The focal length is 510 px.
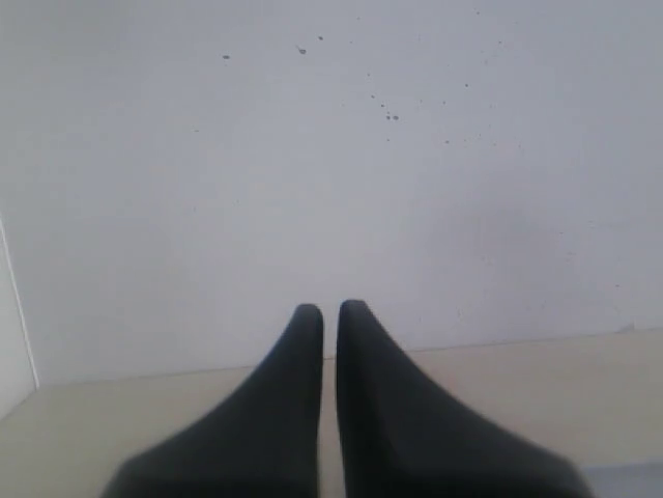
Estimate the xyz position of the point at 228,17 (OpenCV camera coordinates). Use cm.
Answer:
(-12.0, -24.7, 60.8)

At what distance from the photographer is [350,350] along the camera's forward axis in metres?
0.095

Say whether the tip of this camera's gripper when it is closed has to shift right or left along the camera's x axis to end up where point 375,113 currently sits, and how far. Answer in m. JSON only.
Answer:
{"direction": "right", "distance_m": 0.055}

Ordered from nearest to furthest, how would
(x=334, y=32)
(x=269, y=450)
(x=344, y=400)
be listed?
(x=269, y=450) → (x=344, y=400) → (x=334, y=32)

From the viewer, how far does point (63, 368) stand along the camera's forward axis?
703 mm

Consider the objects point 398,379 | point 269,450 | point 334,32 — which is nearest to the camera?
point 269,450

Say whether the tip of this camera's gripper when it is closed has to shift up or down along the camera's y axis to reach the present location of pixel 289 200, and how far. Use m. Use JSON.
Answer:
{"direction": "up", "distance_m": 0.064}

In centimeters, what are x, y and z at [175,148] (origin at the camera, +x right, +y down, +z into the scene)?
(-19.3, -9.6, 64.1)

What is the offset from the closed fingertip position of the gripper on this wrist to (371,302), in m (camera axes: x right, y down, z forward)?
(0.054, 0.070, 0.559)

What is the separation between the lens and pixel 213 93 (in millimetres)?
627

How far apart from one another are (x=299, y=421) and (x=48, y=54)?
0.685 metres

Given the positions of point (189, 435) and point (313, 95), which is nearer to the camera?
point (189, 435)

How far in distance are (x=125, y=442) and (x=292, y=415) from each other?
22.69 inches

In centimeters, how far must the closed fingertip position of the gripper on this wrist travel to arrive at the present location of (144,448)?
50.7

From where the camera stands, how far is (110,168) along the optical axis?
25.48 inches

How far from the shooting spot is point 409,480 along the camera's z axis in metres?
0.051

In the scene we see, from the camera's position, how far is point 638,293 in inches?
26.56

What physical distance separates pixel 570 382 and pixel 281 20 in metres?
0.534

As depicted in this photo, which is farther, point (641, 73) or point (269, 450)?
point (641, 73)

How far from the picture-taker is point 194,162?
64.4 cm

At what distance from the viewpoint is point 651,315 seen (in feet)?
2.234

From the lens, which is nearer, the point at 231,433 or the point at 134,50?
the point at 231,433

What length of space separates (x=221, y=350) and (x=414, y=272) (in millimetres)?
282

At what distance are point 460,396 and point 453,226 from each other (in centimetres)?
20.8

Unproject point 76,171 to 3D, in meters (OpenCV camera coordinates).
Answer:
(-0.320, -0.068, 0.649)

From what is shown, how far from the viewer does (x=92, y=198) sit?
655 millimetres

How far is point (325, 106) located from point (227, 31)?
5.71 inches
